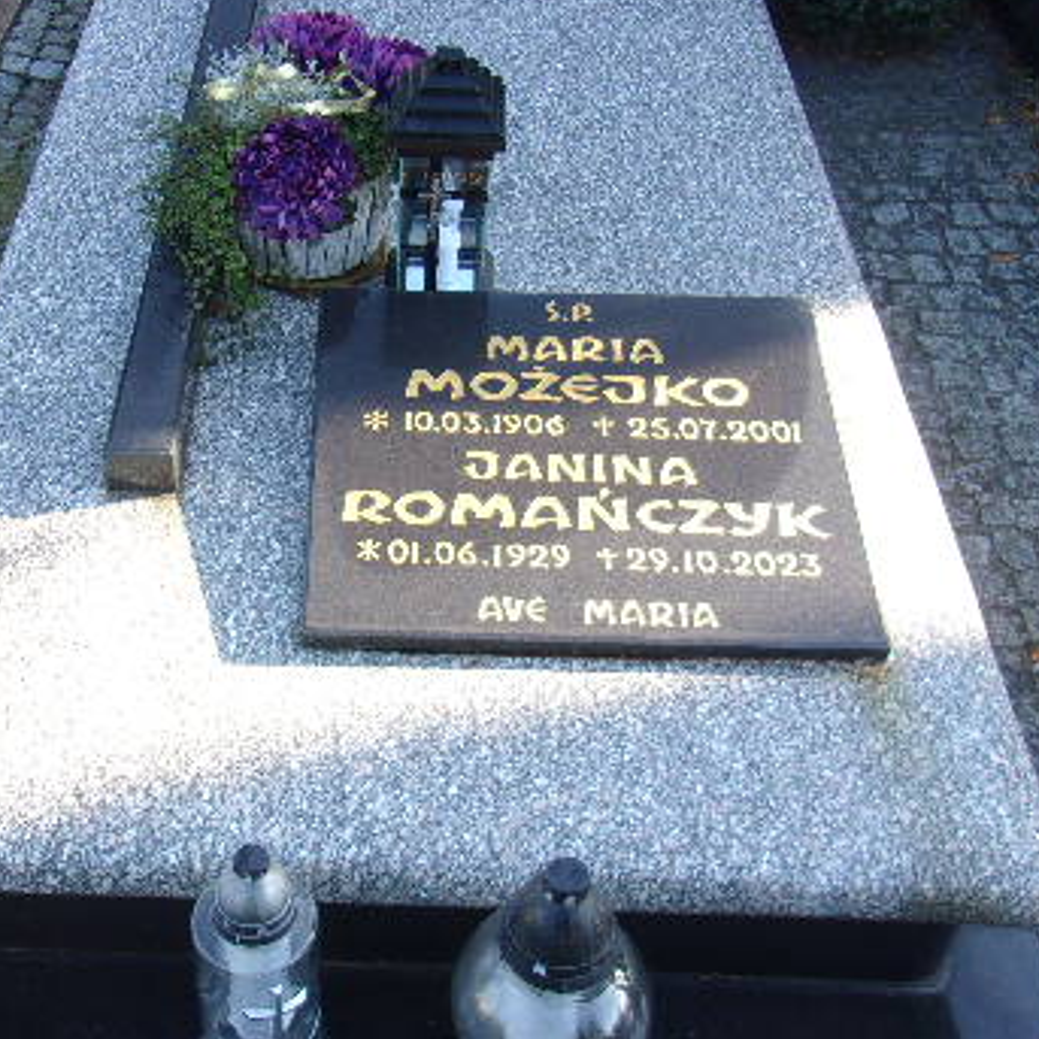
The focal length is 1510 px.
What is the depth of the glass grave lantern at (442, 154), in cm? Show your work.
Endpoints: (450, 48), (447, 292)
True size ≈ 25.5 cm
Apparent size = √((450 - 447)² + (292 - 48)²) = 244 px
Depth = focal length × true size / apparent size = 1510 × 25.5 / 244 = 157.8 cm
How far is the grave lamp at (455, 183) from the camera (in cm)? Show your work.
Endpoints: (451, 48), (448, 292)
True size ≈ 25.5 cm
Apparent size = √((451 - 448)² + (292 - 48)²) = 244 px
Depth = focal length × true size / apparent size = 1510 × 25.5 / 244 = 157.8 cm
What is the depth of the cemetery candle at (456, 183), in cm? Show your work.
Endpoints: (450, 48), (447, 292)
True size ≈ 25.5 cm
Apparent size = √((450 - 447)² + (292 - 48)²) = 244 px
Depth = focal length × true size / apparent size = 1510 × 25.5 / 244 = 157.8 cm
